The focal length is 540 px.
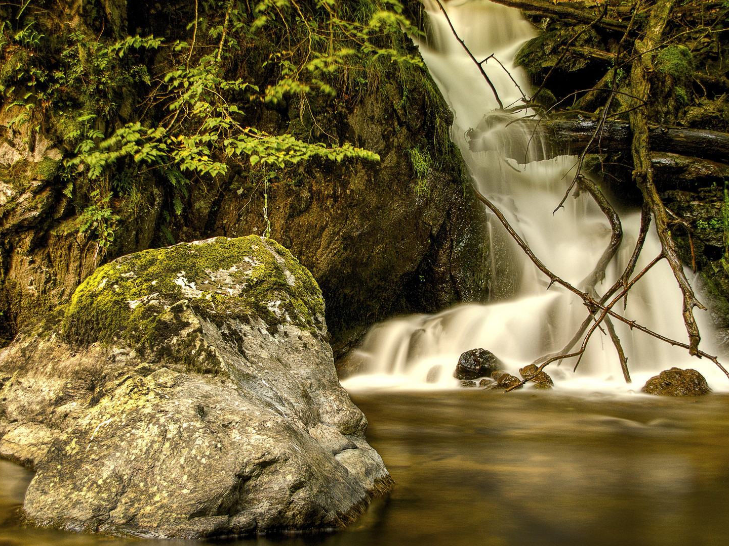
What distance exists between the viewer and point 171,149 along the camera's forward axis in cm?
626

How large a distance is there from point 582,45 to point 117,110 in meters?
8.53

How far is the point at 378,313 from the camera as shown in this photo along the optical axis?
789cm

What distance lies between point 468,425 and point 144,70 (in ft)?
16.9

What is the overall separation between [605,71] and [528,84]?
1399 mm

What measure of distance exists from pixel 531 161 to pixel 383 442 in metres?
5.97

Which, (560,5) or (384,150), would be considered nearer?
(384,150)

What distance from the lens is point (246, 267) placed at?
12.8ft

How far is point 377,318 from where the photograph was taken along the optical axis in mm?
7901

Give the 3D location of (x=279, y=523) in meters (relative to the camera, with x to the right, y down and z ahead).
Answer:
(-0.36, 1.07, 2.28)

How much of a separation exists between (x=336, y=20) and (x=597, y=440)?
4.76 metres

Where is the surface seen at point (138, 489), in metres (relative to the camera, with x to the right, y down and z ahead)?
(-0.96, 0.92, 2.26)

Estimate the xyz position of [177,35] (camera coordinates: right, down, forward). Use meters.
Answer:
(-2.28, -2.89, 6.49)

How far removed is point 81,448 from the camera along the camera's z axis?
2416 mm

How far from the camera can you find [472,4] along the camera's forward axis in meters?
11.8

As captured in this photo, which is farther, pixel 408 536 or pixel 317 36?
pixel 317 36

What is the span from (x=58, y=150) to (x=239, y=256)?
9.79ft

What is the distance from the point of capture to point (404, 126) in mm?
7320

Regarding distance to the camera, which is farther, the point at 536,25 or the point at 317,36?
the point at 536,25

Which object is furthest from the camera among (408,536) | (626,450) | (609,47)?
(609,47)

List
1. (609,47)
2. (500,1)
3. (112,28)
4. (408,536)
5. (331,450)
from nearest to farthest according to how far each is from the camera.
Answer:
1. (408,536)
2. (331,450)
3. (112,28)
4. (500,1)
5. (609,47)

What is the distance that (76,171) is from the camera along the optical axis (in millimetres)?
5541

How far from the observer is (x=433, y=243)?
790cm
